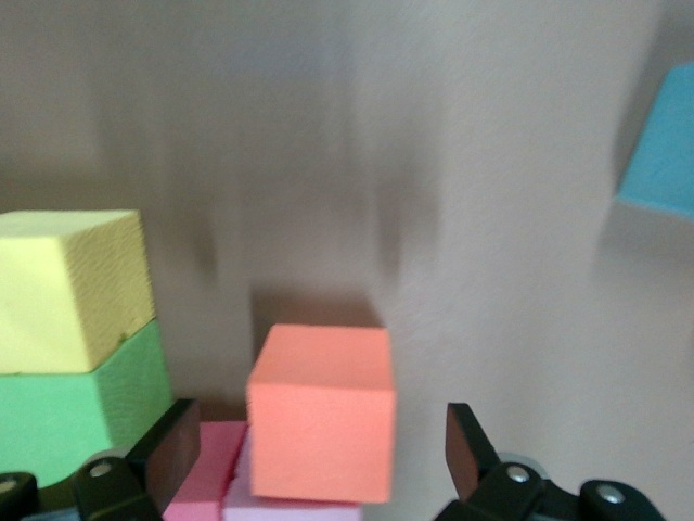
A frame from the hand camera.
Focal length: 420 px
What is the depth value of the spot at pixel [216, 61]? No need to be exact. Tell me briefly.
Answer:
That's 0.19 m.
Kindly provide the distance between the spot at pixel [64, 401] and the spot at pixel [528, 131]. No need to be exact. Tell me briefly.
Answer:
Looks like 0.24 m.
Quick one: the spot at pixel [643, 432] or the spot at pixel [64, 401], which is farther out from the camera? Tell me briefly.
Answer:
The spot at pixel [643, 432] is more distant.
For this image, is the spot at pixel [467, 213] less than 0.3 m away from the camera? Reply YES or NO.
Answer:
YES
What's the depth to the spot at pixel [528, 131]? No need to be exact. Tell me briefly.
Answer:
Close to 0.20 m.
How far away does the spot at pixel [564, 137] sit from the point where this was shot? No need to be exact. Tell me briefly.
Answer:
Roughly 0.20 m from the viewpoint.
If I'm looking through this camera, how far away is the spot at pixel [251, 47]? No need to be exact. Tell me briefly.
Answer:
Somewhere near 0.19 m.
